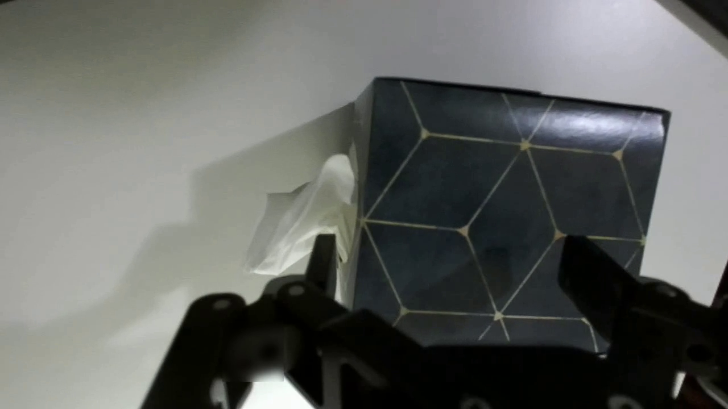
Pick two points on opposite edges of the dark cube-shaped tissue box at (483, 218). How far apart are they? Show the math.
True size ≈ 12.6 cm
Edge pixels: (359, 206), (646, 235)
Apparent size = √((646 − 359)² + (235 − 206)²) = 288 px
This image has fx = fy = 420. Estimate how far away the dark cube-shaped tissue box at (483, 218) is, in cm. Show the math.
Depth = focal length × true size ÷ apparent size = 420 × 12.6 ÷ 288 = 18.4 cm
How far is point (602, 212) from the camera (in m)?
0.178
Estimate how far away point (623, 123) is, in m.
0.174
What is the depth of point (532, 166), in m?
0.171
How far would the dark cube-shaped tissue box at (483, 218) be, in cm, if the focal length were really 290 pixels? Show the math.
Depth = focal length × true size ÷ apparent size = 290 × 12.6 ÷ 288 = 12.7 cm
